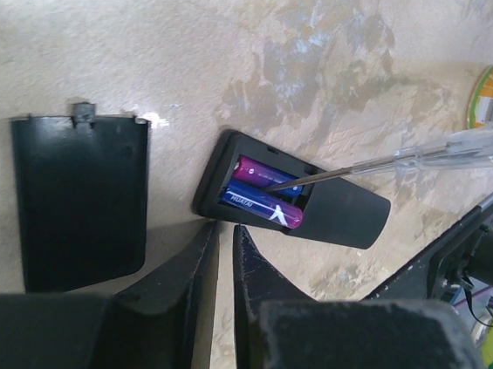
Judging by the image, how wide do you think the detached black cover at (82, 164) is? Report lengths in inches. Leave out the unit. 1.5
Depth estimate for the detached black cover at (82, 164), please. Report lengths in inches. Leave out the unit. 4.0
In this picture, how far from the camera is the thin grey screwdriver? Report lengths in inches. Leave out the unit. 4.0
